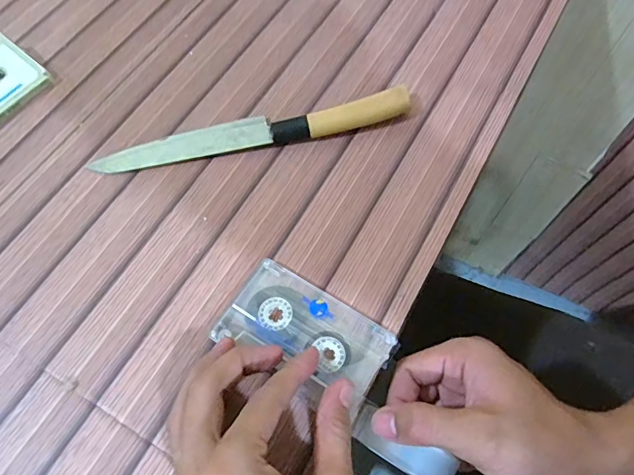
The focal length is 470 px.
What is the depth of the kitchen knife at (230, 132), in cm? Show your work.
Opposite edges: (89, 169), (411, 100)
Real size across the view ≈ 25.4 cm
Size in the image = √((411 - 89)² + (169 - 100)²) = 329 px
Distance from the camera = focal length × real size / size in the image = 470 × 25.4 / 329 = 36.3 cm
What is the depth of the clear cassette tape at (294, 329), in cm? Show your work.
Opposite edges: (235, 298), (373, 382)
Real size across the view ≈ 10.2 cm
Size in the image = √((373 - 235)² + (382 - 298)²) = 162 px
Distance from the camera = focal length × real size / size in the image = 470 × 10.2 / 162 = 29.6 cm
